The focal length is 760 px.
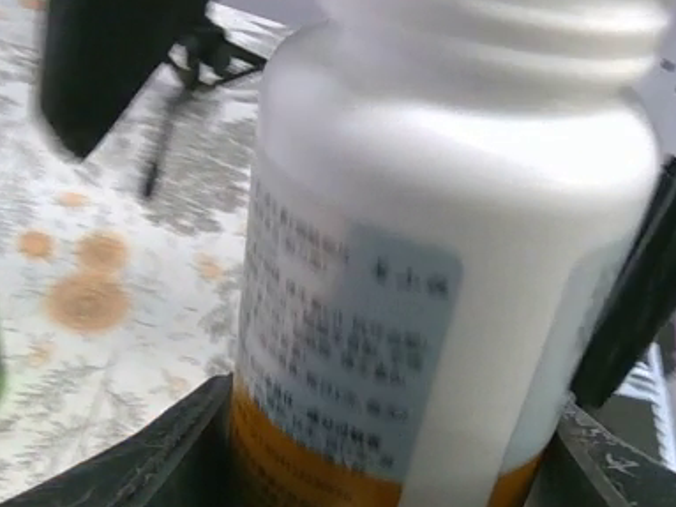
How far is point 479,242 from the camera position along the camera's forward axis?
0.08 meters

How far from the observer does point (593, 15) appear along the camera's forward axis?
73 millimetres

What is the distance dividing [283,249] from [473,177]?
0.03 m

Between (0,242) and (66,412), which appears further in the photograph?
(0,242)

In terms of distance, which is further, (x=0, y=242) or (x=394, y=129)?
(x=0, y=242)

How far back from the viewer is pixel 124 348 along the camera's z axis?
43.9 centimetres

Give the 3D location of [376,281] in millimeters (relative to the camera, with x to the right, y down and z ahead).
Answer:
(4, 3, 84)

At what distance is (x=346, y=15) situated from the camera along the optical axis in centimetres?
8.0

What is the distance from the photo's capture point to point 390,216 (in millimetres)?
80

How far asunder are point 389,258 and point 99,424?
1.173 feet

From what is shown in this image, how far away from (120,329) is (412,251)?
39.3 centimetres

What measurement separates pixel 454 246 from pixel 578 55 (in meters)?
0.02

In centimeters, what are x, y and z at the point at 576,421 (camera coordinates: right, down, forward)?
(3.7, 2.6, 11.3)

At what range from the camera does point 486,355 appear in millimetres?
88

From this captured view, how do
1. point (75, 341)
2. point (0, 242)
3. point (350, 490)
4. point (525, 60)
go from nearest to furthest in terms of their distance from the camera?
point (525, 60)
point (350, 490)
point (75, 341)
point (0, 242)

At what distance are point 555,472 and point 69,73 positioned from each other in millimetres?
92

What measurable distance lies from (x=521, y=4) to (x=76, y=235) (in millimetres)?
456

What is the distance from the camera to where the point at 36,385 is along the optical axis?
41.2 cm

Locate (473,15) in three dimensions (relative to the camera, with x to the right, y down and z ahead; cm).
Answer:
(1.3, -2.3, 7.3)

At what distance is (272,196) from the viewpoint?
0.09m

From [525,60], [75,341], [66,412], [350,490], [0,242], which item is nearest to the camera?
[525,60]

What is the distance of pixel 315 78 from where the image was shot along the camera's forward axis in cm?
8.3

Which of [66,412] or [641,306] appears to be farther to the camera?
[66,412]
